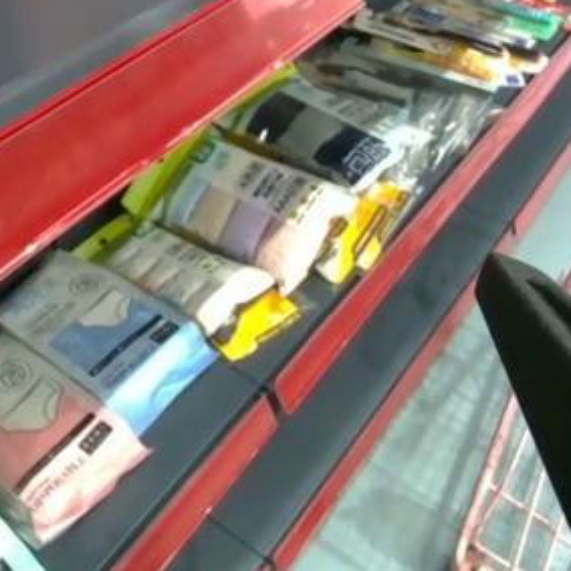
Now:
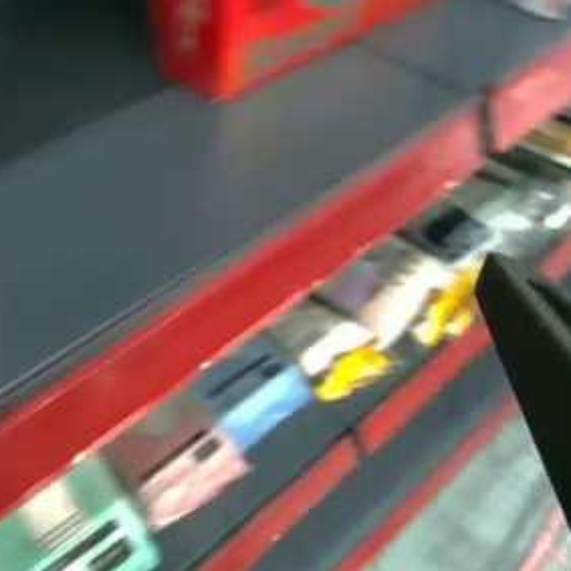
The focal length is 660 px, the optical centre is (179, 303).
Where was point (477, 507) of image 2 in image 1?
[412, 456]
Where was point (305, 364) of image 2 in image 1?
[203, 321]
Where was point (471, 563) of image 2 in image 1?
[414, 516]
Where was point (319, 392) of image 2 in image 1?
[223, 351]
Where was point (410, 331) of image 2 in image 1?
[316, 270]
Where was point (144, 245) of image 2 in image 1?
out of view
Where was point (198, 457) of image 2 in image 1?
[87, 446]
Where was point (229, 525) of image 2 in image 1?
[134, 522]
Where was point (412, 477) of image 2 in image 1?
[343, 435]
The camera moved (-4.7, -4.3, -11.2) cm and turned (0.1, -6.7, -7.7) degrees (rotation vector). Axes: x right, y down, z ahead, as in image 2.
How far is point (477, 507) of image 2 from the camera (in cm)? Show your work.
Match in image 1: (412, 456)
Lens distortion: small
Corrected for the turn = (412, 456) rotated by (-0.1, 6.7, 7.7) degrees = (478, 501)
Shift in y = 501 − 507 = -6 px, too small to triangulate
Depth ≈ 116.7 cm
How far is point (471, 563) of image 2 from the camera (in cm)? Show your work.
Match in image 1: (414, 516)
Lens distortion: small
Corrected for the turn = (414, 516) rotated by (-0.1, 6.7, 7.7) degrees = (472, 564)
Shift in x = 472 − 471 = 1 px, too small to triangulate
Depth ≈ 110.9 cm
